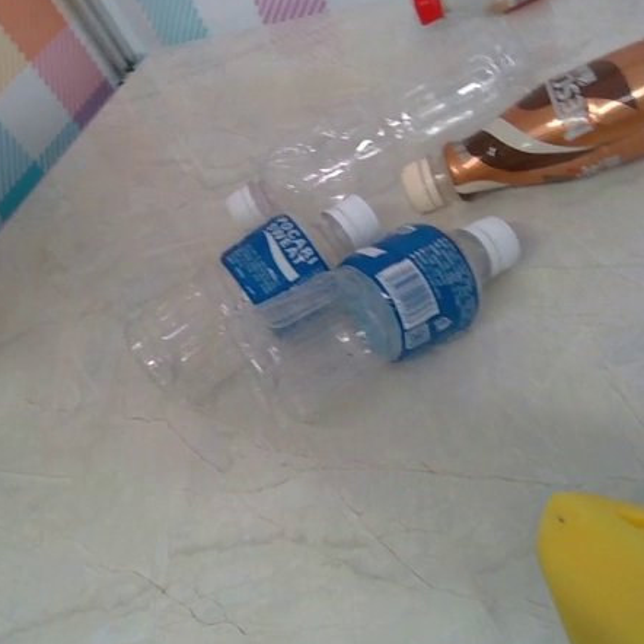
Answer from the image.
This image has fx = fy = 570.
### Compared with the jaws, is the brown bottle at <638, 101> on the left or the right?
right

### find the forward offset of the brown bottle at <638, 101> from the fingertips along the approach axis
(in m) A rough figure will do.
0.23

